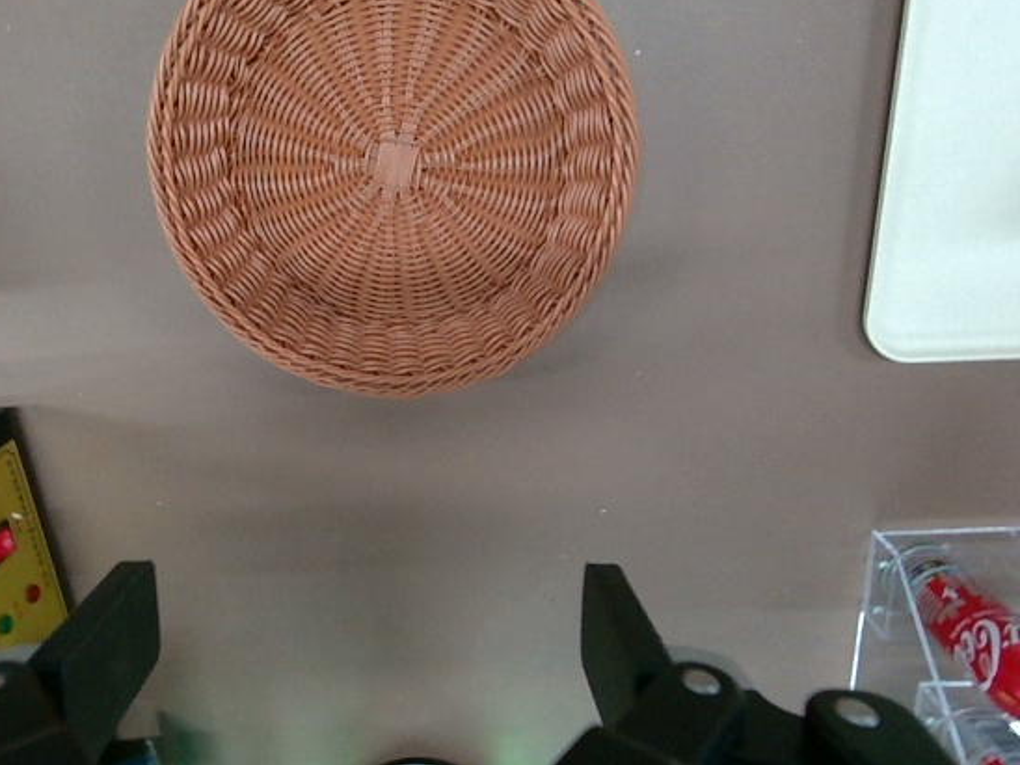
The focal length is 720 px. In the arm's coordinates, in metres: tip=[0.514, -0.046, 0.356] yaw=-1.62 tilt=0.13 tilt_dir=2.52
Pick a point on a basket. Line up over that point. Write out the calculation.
Basket: at (391, 138)
Where the gripper would land: (443, 282)
Error right in the image: about -0.034 m
Error up in the image: about 0.095 m
Image right, in the arm's axes = (cos(yaw), sin(yaw)) = (cos(-1.62), sin(-1.62)) = (-0.049, -0.999)
Image up, in the arm's axes = (-sin(yaw), cos(yaw)) = (0.999, -0.049)
Move = error right * image right + error up * image up = -0.034 * (-0.049, -0.999) + 0.095 * (0.999, -0.049) = (0.097, 0.029) m
Target = tip + move = (0.514, -0.046) + (0.097, 0.029) = (0.611, -0.017) m
Distance to move = sqrt(0.097^2 + 0.029^2) = 0.101 m
Lined up already (within 0.02 m)? 0.101 >= 0.02, so no
